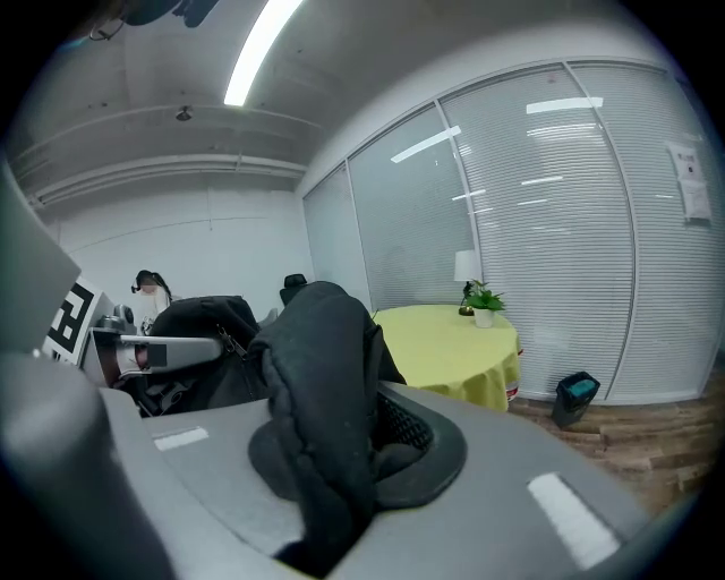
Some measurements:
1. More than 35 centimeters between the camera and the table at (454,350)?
Yes
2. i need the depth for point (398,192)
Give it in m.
1.390 meters
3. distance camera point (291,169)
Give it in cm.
218.5 centimeters
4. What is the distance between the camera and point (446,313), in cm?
106.6 centimeters
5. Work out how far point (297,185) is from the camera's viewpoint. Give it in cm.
251.8 centimeters
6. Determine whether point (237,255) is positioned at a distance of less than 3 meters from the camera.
Yes
